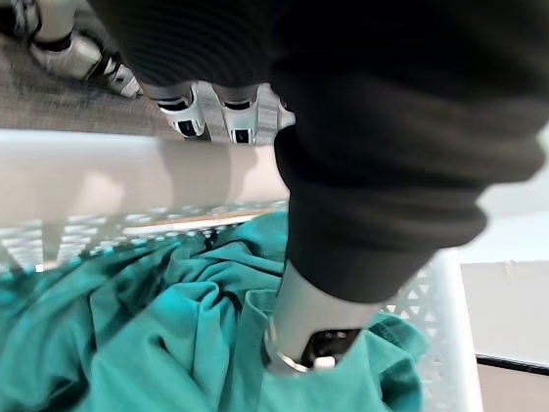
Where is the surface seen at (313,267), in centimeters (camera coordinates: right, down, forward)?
(0.8, 1.3, 6.4)

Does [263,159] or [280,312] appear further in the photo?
[263,159]

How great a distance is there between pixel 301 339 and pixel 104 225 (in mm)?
75

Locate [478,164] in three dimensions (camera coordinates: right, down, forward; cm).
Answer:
(3.3, -0.7, 5.0)

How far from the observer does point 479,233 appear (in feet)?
0.202

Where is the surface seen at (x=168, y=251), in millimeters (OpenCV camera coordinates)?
(-57, 25, 165)

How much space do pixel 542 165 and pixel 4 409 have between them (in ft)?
0.699

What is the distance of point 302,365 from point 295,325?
0.62 inches

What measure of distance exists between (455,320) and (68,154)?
0.186 metres

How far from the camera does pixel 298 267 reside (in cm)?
6.8

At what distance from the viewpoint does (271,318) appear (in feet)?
0.281

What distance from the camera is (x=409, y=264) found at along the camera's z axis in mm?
60

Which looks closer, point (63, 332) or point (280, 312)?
point (280, 312)

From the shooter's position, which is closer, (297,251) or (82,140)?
(297,251)

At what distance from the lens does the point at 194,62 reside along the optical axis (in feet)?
0.230

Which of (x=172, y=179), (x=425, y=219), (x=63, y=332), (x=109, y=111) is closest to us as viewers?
(x=425, y=219)

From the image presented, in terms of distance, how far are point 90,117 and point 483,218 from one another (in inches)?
28.15

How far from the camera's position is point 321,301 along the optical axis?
66mm

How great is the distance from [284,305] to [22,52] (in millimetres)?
756

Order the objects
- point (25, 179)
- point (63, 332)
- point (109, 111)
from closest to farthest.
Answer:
1. point (25, 179)
2. point (63, 332)
3. point (109, 111)

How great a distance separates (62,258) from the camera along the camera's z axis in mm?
148

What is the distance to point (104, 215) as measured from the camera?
9.1 cm

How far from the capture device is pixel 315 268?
0.064 metres
